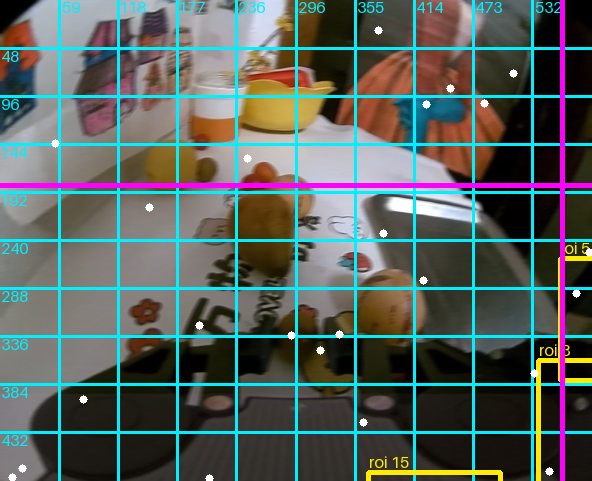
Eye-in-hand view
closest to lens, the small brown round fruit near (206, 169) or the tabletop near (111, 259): tabletop
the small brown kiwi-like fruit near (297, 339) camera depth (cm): 14.6
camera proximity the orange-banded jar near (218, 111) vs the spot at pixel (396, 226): spot at pixel (396, 226)
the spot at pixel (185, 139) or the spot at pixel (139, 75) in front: spot at pixel (139, 75)
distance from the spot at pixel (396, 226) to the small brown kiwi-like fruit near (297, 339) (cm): 20.7
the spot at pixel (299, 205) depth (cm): 25.2
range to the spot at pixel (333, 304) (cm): 20.0
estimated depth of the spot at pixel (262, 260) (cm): 18.5
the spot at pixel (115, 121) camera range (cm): 20.2
